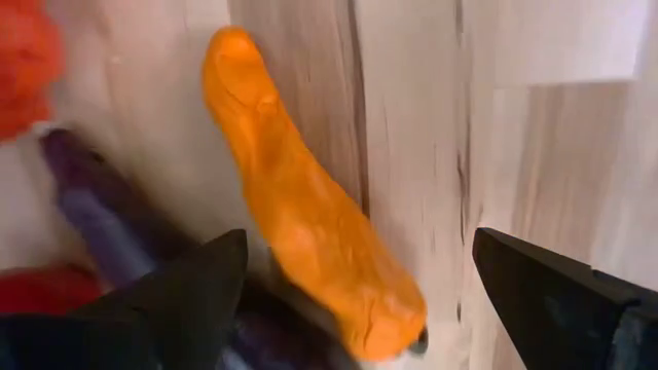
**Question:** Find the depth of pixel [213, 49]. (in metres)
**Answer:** 0.101 m

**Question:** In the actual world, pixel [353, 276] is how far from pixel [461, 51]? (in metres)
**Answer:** 0.083 m

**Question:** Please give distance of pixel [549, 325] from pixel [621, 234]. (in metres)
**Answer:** 0.083 m

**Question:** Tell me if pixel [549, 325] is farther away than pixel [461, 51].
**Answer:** nope

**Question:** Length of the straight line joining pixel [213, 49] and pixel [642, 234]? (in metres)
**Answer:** 0.169 m

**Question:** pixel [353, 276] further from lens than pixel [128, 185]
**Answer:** nope

